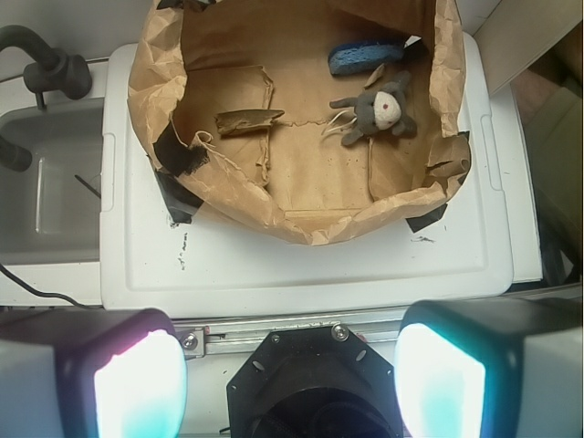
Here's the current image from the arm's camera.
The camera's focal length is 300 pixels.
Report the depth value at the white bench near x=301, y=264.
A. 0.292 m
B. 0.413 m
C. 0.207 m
A
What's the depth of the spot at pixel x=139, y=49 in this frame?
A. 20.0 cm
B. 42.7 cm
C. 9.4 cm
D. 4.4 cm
A
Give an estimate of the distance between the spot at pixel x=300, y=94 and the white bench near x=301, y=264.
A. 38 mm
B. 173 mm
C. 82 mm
B
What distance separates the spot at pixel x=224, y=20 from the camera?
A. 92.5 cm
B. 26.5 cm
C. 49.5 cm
B
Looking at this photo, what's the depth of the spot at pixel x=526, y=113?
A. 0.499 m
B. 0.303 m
B
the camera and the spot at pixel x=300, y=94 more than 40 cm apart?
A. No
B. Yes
A
